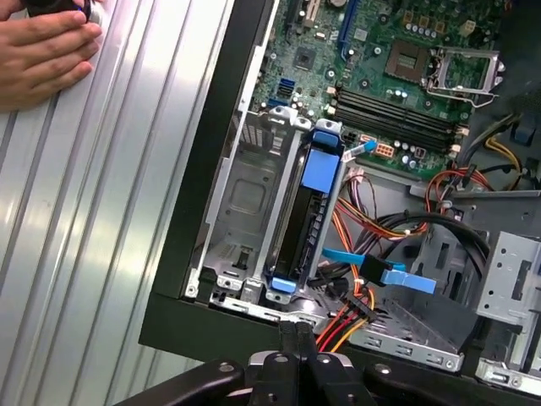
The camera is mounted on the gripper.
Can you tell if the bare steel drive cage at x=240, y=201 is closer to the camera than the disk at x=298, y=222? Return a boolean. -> False
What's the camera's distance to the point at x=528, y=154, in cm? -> 39.0cm.
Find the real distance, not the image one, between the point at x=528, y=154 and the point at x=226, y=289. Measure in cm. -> 38.9cm.
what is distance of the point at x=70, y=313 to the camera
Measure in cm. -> 39.3cm.
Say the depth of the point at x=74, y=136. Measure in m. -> 0.385m.
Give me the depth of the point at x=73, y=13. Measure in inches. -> 13.4in.
